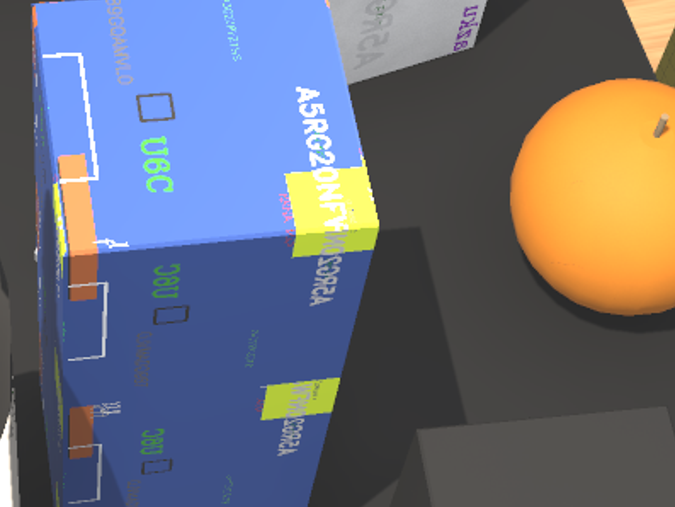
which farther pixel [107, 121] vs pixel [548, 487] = Pixel [548, 487].
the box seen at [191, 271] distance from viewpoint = 43.4 cm.
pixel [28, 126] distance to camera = 67.2 cm.
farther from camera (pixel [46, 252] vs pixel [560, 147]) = Pixel [560, 147].
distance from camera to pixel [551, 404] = 63.9 cm.
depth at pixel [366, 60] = 68.9 cm.
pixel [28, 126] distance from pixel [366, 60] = 12.3 cm.
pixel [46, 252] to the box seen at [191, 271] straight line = 7.1 cm.
